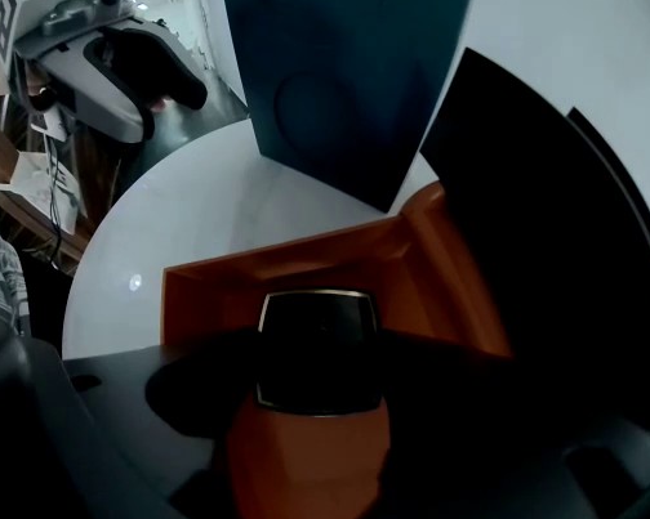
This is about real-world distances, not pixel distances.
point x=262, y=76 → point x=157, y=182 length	172 millimetres.
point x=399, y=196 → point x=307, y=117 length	102 millimetres.
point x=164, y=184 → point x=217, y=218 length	100 millimetres.
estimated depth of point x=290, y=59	85 millimetres.
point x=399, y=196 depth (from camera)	164 millimetres.
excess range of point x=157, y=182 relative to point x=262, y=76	69 millimetres.
